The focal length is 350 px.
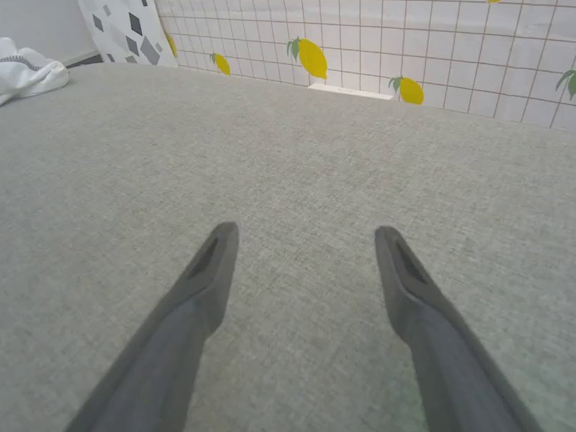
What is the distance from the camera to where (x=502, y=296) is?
0.114 metres

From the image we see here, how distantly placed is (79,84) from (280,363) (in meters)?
0.394

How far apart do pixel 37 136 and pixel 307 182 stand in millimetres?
224

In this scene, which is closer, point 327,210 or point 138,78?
point 327,210

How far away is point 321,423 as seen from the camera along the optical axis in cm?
9.0

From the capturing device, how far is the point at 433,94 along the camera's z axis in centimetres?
70.0

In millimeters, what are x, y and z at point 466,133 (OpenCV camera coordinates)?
(104, -48, 197)

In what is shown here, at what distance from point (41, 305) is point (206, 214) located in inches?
2.83

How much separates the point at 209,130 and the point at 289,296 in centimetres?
15.2

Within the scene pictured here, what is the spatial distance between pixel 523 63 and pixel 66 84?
69.1 centimetres

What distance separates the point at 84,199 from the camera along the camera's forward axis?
0.601 feet

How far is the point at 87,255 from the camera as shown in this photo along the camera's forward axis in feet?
0.487

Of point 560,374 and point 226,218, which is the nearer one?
point 560,374

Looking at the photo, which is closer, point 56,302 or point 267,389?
point 267,389

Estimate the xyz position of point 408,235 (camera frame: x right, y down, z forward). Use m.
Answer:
(0.049, 0.008, 0.139)

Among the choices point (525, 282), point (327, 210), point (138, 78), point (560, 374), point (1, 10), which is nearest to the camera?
point (560, 374)

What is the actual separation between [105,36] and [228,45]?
709 millimetres

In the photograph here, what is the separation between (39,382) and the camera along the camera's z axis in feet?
0.356

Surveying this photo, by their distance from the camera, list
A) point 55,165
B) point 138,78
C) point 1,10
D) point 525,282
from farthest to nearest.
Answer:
point 1,10, point 138,78, point 55,165, point 525,282

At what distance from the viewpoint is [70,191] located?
0.191 m

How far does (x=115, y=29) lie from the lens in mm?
1276

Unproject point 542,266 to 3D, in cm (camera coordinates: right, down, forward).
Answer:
(9.1, 1.8, 12.1)

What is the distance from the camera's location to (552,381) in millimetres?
92
